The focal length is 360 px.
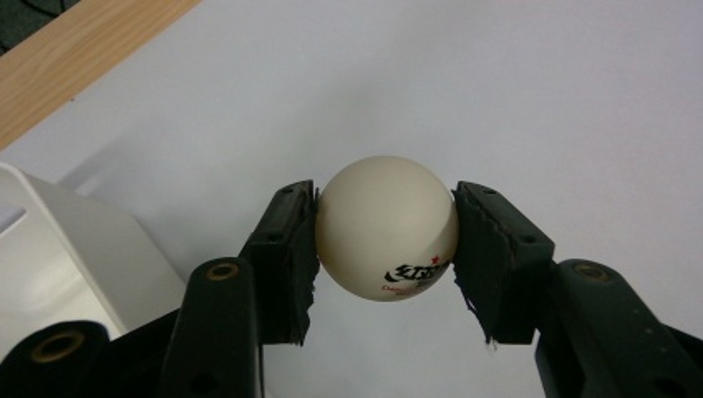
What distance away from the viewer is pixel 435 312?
0.227 metres

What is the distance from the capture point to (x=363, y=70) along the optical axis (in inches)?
10.55

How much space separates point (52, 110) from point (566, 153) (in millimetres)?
400

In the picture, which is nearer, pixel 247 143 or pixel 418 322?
pixel 418 322

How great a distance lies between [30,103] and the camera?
0.969 feet

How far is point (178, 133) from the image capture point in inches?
10.30

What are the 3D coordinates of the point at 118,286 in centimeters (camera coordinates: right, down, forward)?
(-10.3, 3.8, 15.8)

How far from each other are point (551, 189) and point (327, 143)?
0.157m

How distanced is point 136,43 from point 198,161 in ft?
0.443

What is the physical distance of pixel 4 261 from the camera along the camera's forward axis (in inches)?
8.11

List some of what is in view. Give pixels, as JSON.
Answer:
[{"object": "ball", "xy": [385, 228]}]

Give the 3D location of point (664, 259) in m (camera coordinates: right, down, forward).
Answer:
(0.201, 0.039, 0.230)

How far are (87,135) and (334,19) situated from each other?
0.671ft

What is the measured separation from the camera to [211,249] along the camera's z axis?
24.1 centimetres

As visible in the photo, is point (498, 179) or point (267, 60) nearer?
point (498, 179)

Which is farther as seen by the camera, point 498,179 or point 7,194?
point 498,179

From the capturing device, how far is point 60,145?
262 millimetres

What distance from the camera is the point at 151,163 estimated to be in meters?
0.257
